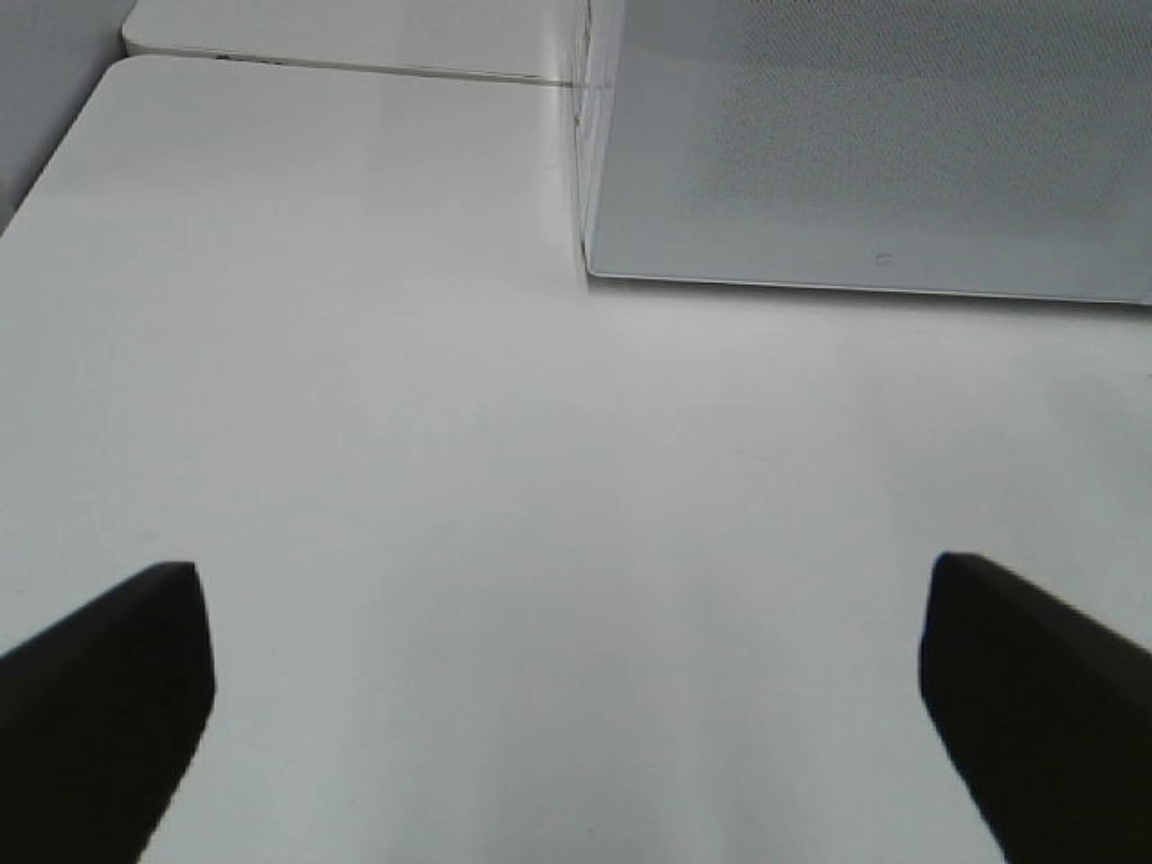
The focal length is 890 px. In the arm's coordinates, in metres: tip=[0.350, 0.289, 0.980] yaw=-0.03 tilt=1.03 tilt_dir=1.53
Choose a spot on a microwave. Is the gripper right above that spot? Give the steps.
Microwave: at (863, 144)
Spot straight below the gripper: below the picture
Error right in the picture ≈ 0.163 m
Error up in the picture ≈ 0.349 m
Picture right, in the arm's axes = (cos(yaw), sin(yaw)) = (cos(-0.03), sin(-0.03)) = (1.000, -0.030)
Picture up, in the arm's axes = (-sin(yaw), cos(yaw)) = (0.030, 1.000)
Move = error right × picture right + error up × picture up = 0.163 × (1.000, -0.030) + 0.349 × (0.030, 1.000) = (0.173, 0.344) m
New position = tip + move = (0.350, 0.289) + (0.173, 0.344) = (0.523, 0.633) m
Length of the move = √(0.173² + 0.344²) = 0.385 m
Lined up (within 0.02 m)? 0.385 ≥ 0.02, so no
